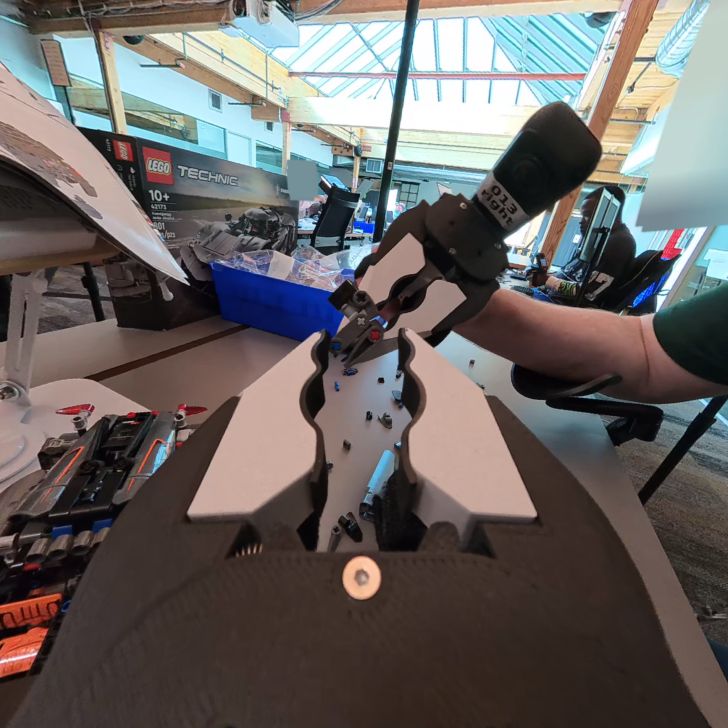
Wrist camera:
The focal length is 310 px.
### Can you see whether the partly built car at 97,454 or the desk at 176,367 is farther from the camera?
desk

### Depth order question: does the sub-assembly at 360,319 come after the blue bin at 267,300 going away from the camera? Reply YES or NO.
NO

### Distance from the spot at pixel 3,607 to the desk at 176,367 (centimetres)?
30.1

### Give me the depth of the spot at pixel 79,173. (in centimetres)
29.5

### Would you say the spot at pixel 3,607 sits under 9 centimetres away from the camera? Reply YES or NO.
NO

